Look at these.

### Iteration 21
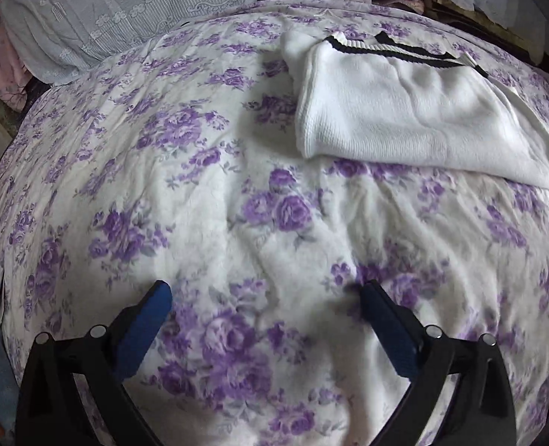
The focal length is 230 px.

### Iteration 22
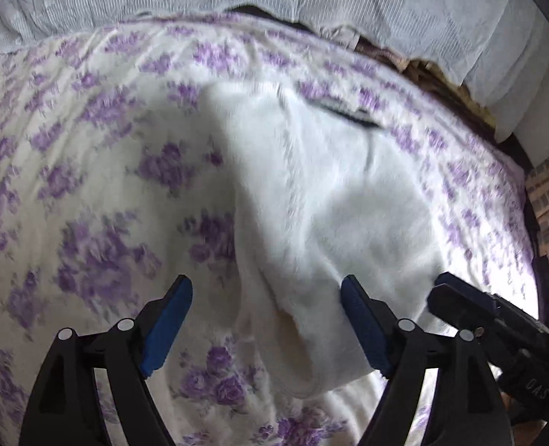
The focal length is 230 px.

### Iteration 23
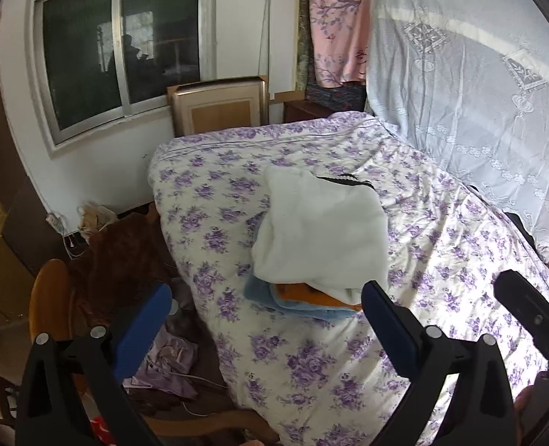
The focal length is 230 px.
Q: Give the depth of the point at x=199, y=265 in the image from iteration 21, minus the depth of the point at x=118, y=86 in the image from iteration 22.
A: -69 millimetres.
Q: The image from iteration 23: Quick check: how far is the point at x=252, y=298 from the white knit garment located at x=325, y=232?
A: 149 millimetres.
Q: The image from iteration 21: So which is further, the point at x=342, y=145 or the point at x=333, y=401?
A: The point at x=342, y=145.
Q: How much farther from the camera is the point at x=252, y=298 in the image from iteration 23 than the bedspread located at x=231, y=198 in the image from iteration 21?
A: 193 millimetres.
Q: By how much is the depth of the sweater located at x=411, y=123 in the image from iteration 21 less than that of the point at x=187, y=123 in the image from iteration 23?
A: 1026 millimetres.
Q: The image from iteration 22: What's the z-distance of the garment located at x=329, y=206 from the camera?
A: 142 millimetres.
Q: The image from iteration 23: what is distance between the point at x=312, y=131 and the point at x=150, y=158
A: 1052 millimetres.
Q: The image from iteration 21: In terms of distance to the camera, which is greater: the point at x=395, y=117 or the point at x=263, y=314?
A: The point at x=395, y=117.
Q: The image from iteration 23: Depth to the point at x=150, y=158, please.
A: 1296 millimetres.
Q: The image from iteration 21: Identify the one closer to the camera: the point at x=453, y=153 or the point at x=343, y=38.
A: The point at x=453, y=153.
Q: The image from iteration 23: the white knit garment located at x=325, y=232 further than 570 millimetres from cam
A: Nope.
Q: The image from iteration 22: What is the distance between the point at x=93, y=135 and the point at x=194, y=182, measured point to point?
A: 114 millimetres.
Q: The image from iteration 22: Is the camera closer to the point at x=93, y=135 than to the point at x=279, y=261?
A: Nope.
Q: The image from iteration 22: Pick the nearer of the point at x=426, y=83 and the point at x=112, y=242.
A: The point at x=112, y=242.
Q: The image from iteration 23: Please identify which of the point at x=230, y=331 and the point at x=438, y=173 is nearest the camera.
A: The point at x=230, y=331.
